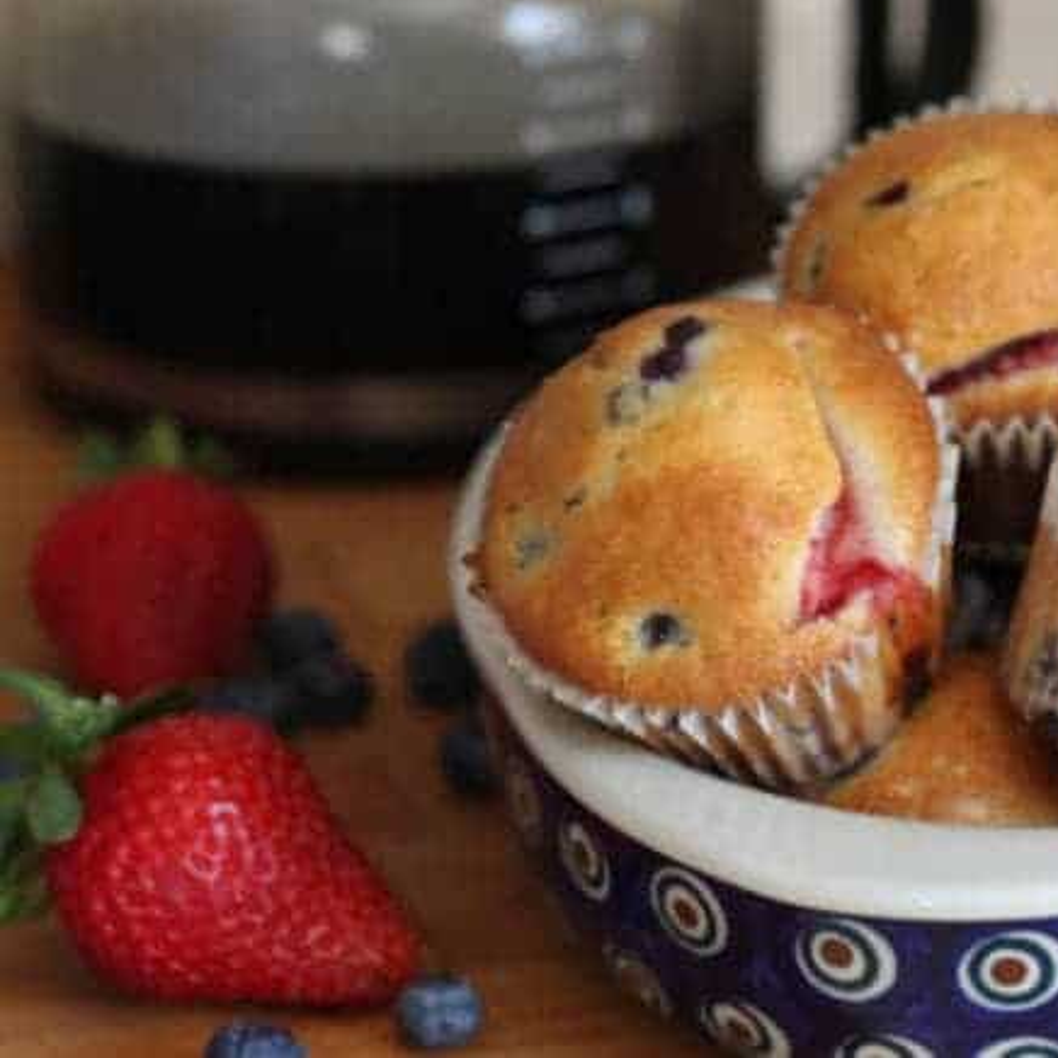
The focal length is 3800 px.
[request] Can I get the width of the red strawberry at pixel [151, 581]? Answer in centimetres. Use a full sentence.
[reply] For the red strawberry at pixel [151, 581], the width is 3.4 centimeters.
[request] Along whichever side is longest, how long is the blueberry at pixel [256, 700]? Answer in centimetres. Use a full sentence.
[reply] Taking its longest dimension, the blueberry at pixel [256, 700] measures about 1.5 centimeters.
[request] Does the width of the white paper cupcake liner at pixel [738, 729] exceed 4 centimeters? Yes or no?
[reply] yes
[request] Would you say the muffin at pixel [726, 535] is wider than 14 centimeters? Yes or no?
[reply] no
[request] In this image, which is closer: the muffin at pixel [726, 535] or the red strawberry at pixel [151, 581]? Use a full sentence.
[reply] Comparing the muffin at pixel [726, 535] with the red strawberry at pixel [151, 581], the nearer to the camera is the muffin.
